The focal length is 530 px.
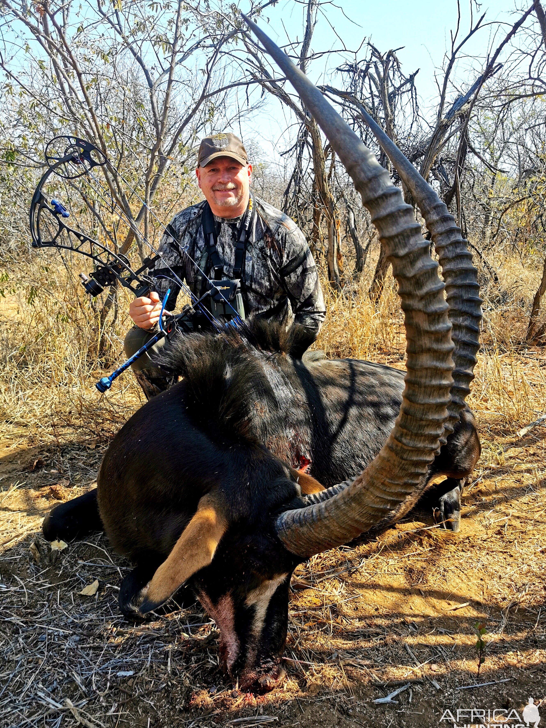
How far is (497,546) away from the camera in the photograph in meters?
3.12

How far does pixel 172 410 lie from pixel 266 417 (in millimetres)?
470

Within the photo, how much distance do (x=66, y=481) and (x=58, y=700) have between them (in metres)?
1.85

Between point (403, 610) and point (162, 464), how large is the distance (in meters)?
1.42

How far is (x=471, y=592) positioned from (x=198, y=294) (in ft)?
9.21

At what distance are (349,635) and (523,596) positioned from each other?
0.93m

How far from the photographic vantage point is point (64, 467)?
4.01 meters

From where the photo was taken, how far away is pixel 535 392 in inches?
188

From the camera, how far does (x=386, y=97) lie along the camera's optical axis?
7115 millimetres

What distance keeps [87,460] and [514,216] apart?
24.6 ft

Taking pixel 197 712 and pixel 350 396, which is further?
pixel 350 396

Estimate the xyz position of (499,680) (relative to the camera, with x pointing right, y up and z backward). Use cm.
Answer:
(94, -131, -221)

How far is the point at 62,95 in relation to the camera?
17.1 ft

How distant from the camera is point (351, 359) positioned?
3766 mm

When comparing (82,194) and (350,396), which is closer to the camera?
(350,396)

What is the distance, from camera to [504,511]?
343cm

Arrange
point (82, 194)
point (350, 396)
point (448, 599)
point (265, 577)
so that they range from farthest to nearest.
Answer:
point (82, 194) → point (350, 396) → point (448, 599) → point (265, 577)

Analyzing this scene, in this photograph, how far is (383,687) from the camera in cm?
221

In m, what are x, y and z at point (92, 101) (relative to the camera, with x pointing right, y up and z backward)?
(-2.18, 3.16, -6.41)

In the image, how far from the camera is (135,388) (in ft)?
17.1

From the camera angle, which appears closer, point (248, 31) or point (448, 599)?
point (448, 599)

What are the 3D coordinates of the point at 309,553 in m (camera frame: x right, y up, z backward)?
(0.14, -0.72, -2.02)

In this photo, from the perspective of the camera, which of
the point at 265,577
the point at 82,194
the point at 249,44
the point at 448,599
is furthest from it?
the point at 249,44
